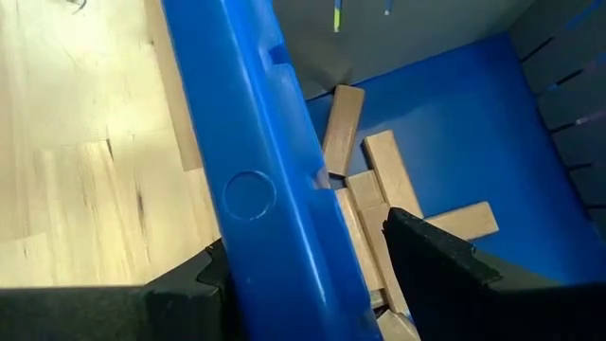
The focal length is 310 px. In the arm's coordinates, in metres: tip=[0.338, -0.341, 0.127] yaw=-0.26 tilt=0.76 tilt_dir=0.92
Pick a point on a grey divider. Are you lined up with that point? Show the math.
Grey divider: at (578, 46)
Spot straight below the gripper: (256, 251)
Gap right in the picture ≈ 0.202 m
Gap up in the picture ≈ 0.140 m
Picture right, in the arm's axes = (cos(yaw), sin(yaw)) = (cos(-0.26), sin(-0.26)) = (0.966, -0.257)
Picture up, in the arm's axes = (-sin(yaw), cos(yaw)) = (0.257, 0.966)
Move = gap right × picture right + gap up × picture up = 0.202 × (0.966, -0.257) + 0.140 × (0.257, 0.966) = (0.231, 0.083) m
Goal = tip + move = (0.338, -0.341) + (0.231, 0.083) = (0.569, -0.258) m
Distance to move = √(0.231² + 0.083²) = 0.245 m
Lined up (within 0.02 m)? 0.245 ≥ 0.02, so no
